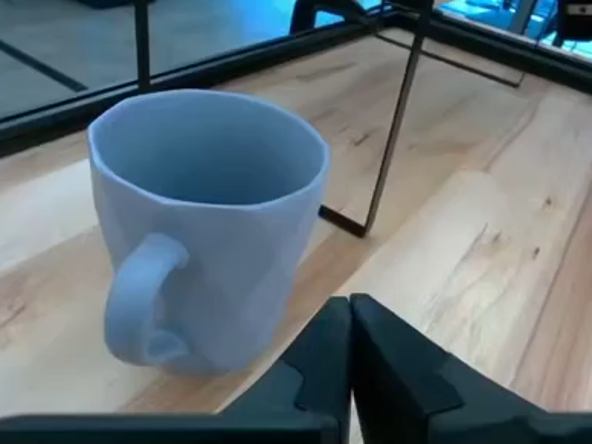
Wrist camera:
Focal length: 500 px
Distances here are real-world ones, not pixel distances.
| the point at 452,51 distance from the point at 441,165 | 0.340 m |
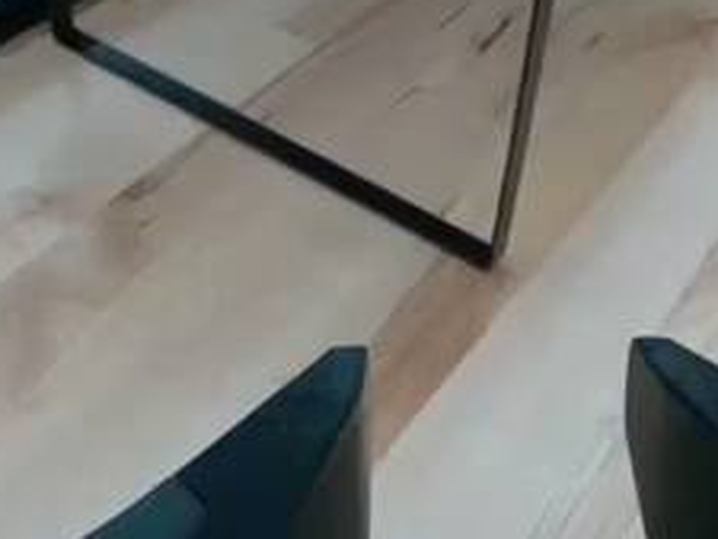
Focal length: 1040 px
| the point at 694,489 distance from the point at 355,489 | 0.029 m |
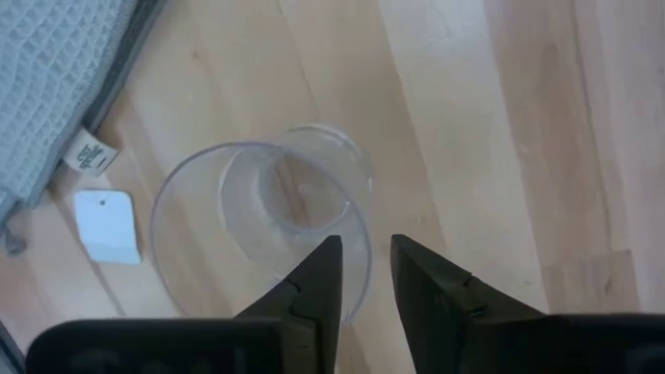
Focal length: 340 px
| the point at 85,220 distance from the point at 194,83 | 0.114 m |
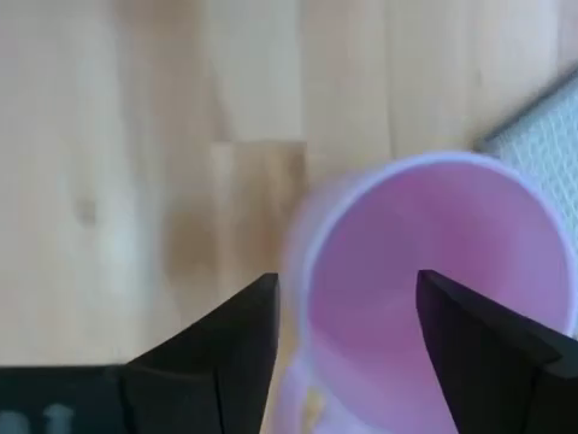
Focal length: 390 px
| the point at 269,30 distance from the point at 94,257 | 0.134 m |
